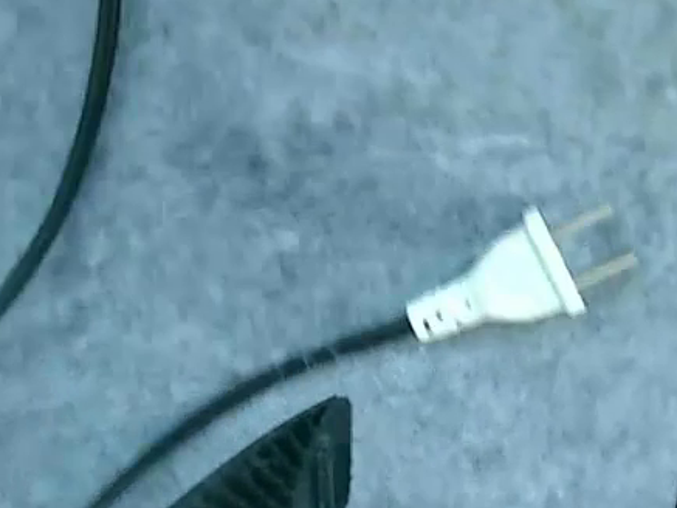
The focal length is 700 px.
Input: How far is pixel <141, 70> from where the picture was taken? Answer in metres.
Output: Maybe 0.174 metres.
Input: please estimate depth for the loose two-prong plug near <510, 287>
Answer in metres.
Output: Around 0.158 metres.
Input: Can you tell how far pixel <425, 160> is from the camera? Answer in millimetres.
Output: That's 163 millimetres.
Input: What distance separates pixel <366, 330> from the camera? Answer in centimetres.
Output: Depth: 17.3 centimetres.
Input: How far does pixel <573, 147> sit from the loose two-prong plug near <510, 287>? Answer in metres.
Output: Somewhere around 0.035 metres.
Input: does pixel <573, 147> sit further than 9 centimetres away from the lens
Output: Yes
